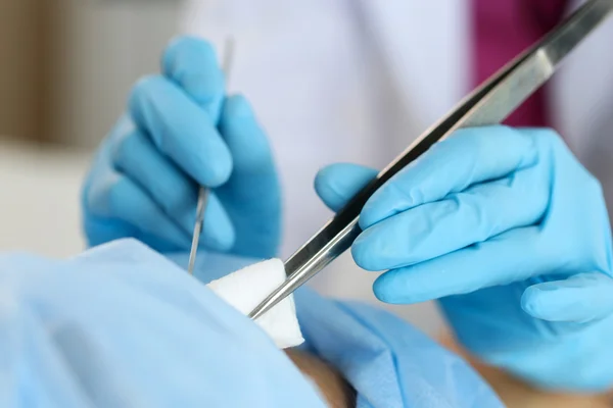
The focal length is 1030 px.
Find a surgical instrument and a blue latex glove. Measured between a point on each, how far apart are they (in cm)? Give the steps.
Surgical instrument: at (203, 189), depth ≈ 47.8 cm
Blue latex glove: at (183, 156), depth ≈ 47.0 cm
Gap across the image ≈ 1.7 cm
Depth gap = 47.8 − 47.0 = 0.8 cm
Distance = √(gap across the image² + depth gap²) = √(1.7² + 0.8²) = 1.9 cm
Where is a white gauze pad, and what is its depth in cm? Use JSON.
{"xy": [254, 293], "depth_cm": 36.2}
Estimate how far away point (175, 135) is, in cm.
47.4
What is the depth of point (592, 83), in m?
0.565
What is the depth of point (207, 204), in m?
0.472
